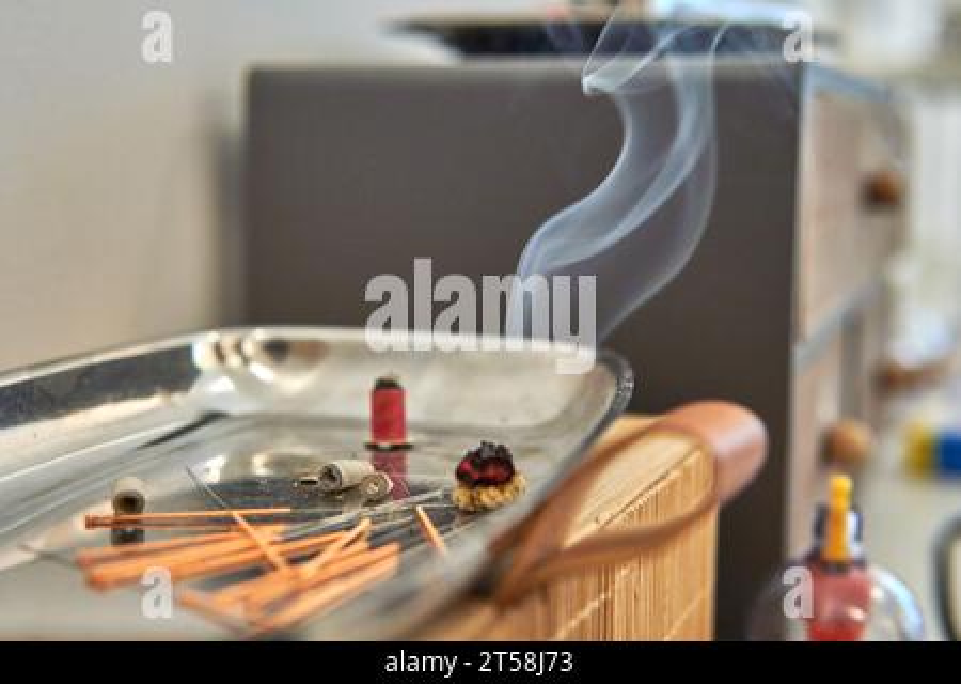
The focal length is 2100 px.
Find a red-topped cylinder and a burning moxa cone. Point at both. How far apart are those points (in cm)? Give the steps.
Red-topped cylinder: at (387, 415), depth ≈ 42.3 cm
Burning moxa cone: at (487, 479), depth ≈ 35.7 cm
Gap across the image ≈ 2.2 cm
Depth gap = 42.3 - 35.7 = 6.6 cm
Distance = sqrt(gap across the image^2 + depth gap^2) = sqrt(2.2^2 + 6.6^2) = 7.0 cm
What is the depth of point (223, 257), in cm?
52.9
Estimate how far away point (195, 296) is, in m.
0.52
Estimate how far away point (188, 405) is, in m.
0.45
